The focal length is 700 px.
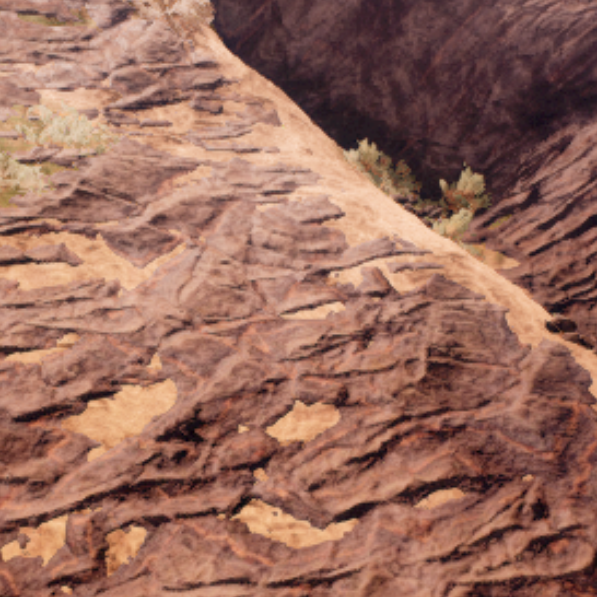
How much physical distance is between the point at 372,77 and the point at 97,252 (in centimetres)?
743

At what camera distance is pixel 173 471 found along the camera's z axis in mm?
3951

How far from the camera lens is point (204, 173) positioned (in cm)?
678

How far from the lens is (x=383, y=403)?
4878mm

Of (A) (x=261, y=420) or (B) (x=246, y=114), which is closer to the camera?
(A) (x=261, y=420)

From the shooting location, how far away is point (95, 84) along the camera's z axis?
25.2 feet

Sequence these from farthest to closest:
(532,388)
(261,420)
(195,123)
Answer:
(195,123)
(532,388)
(261,420)

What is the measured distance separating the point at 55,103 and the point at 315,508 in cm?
492

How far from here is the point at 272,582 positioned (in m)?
3.61

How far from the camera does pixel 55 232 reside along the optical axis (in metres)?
5.26

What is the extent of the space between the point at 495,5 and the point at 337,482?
31.5ft

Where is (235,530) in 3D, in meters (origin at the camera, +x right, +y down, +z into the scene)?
(-0.34, 1.29, 3.76)

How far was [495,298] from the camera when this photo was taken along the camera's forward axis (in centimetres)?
626

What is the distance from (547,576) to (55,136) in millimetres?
5182

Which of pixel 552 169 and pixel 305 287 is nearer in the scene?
pixel 305 287

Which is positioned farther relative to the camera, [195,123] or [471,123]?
[471,123]

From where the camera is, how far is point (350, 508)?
4129mm

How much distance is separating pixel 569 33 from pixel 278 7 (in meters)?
4.05

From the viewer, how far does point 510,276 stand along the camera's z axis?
30.3ft

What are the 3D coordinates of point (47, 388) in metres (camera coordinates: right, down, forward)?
(-1.54, 0.54, 4.09)

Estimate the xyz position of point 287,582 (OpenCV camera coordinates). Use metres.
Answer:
(-0.05, 1.53, 3.63)

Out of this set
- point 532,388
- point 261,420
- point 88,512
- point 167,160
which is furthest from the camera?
point 167,160

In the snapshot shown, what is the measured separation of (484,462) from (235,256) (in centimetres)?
247
